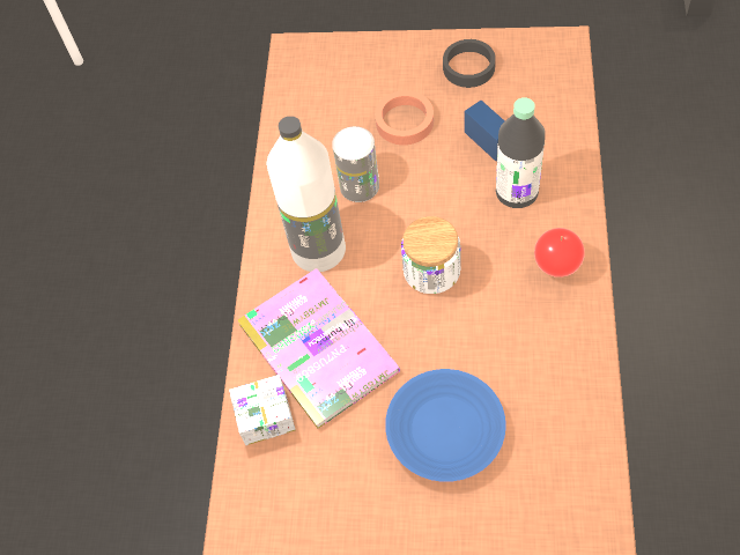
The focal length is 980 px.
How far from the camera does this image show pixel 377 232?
1.579m

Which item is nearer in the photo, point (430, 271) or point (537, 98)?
point (430, 271)

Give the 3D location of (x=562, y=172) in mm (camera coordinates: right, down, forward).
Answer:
(316, -172, 1610)

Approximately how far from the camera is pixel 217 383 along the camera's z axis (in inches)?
89.29

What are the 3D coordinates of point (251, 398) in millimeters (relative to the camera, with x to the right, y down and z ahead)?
(-169, 172, 1395)

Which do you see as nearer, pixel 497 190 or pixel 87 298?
pixel 497 190

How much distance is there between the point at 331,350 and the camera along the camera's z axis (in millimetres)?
1461

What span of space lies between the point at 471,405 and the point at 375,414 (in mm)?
139

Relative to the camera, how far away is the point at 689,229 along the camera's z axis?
237.7 cm

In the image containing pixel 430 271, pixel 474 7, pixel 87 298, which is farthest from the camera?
pixel 474 7

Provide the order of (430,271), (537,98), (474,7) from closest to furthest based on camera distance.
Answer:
(430,271) < (537,98) < (474,7)

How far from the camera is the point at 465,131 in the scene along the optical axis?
5.451 ft

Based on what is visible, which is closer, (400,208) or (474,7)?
(400,208)

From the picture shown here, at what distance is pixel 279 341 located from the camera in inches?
58.09

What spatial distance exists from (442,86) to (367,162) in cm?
28.6

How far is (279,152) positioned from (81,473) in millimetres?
1164

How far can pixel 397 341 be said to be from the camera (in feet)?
4.847

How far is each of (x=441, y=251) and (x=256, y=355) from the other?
0.321 m

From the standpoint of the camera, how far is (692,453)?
2.094 m

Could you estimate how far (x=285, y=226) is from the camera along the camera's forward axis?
1.472m

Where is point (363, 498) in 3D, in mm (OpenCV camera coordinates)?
(-9, 307, 1358)

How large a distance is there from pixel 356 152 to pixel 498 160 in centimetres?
22.0

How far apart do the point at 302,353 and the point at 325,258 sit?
0.158m
